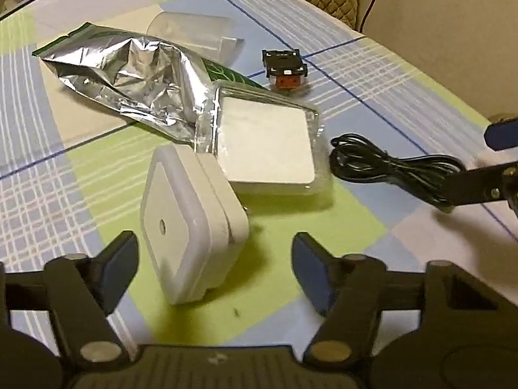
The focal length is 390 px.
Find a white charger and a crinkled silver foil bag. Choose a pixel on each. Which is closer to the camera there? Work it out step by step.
White charger: pixel (192, 226), depth ≈ 15.8 cm
Crinkled silver foil bag: pixel (131, 78), depth ≈ 28.1 cm
Compare the depths: 15.8 < 28.1
Answer: white charger
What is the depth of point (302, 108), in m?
0.244
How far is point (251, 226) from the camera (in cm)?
22.7
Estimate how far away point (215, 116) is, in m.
0.232
